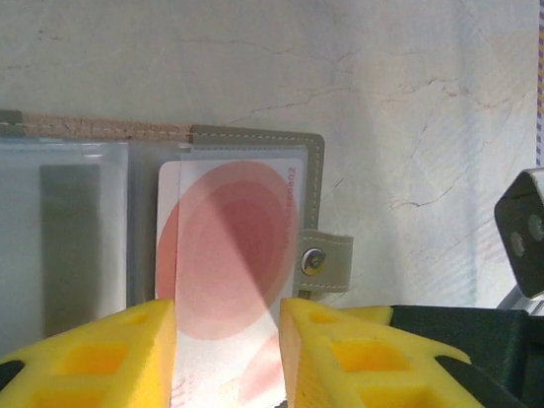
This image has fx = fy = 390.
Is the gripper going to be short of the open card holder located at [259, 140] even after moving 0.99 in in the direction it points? yes
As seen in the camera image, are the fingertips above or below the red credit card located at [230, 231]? below
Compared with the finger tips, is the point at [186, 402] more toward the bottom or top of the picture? bottom
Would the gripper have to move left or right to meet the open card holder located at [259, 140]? right
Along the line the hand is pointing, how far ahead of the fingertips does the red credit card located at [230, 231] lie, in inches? 1 in
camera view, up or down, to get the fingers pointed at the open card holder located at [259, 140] up
